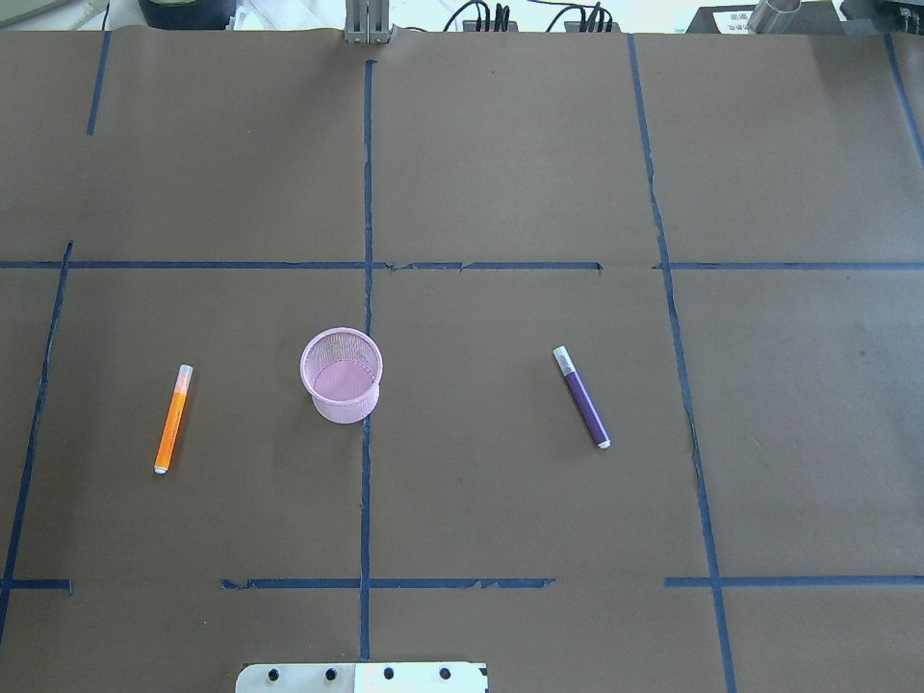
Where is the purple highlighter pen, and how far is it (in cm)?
(580, 397), 82.6 cm
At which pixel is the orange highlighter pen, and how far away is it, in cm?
(168, 437), 80.5 cm
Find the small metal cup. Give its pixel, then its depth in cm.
(769, 16), 107.5 cm
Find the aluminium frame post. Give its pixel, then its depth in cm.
(367, 21), 99.6 cm
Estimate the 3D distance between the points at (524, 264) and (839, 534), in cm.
49.0
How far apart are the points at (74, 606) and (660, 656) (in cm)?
64.5
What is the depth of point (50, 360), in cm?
85.1
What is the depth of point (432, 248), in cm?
90.6
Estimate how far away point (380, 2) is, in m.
0.959
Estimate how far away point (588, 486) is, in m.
0.797
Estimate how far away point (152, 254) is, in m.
0.899
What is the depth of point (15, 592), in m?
0.748
